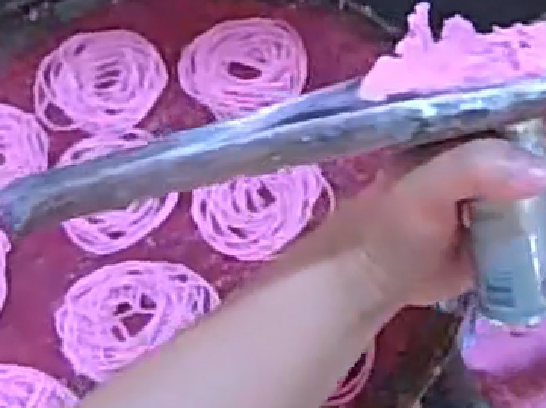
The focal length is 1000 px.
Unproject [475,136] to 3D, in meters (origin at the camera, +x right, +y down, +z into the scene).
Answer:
(0.064, -0.021, 0.313)

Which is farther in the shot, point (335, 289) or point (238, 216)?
point (238, 216)

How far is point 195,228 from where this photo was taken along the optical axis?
1.859ft

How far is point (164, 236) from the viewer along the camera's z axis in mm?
567

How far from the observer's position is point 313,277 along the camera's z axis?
376mm

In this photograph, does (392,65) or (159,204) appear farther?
(159,204)

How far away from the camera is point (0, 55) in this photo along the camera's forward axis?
2.159 ft

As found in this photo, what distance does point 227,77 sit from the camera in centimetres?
62.2

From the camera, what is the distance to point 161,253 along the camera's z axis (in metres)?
0.562

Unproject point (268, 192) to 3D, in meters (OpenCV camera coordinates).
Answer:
(-0.002, -0.006, 0.574)

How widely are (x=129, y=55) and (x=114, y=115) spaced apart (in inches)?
1.77

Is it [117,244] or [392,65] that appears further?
[117,244]

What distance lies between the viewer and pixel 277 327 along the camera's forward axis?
380 millimetres

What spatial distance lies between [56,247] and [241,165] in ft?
0.960

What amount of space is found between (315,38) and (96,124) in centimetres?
14.4

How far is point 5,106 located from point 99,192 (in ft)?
1.157

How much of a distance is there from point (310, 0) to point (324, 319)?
0.322 meters

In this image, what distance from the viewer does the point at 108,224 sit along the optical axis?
0.577m

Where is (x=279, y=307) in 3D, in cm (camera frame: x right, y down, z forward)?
(0.2, 3.9, 38.0)

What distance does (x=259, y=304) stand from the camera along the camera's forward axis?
37.9 centimetres

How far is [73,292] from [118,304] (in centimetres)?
2.6

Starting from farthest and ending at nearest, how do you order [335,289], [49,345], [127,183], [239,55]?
[239,55] > [49,345] > [335,289] > [127,183]

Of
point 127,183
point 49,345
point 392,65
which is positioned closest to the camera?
point 127,183
